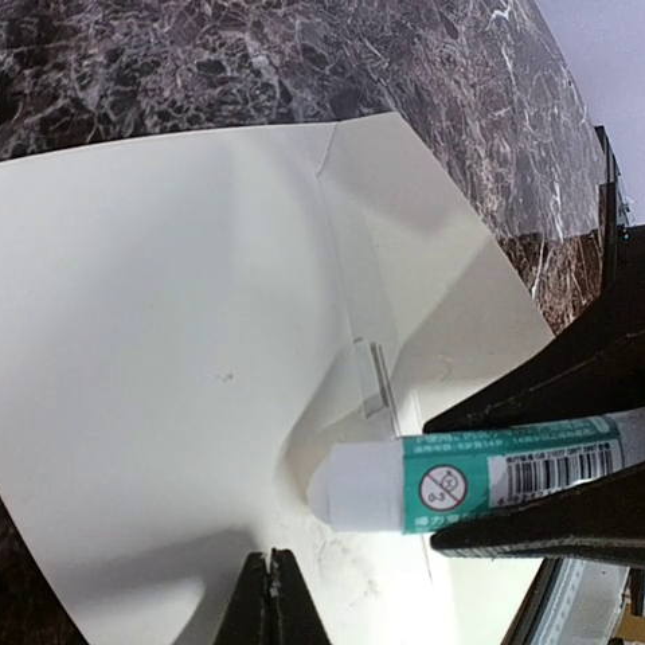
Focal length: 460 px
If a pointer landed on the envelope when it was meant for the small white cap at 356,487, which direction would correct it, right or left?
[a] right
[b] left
a
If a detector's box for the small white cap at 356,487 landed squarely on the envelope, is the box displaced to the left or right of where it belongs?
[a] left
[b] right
a
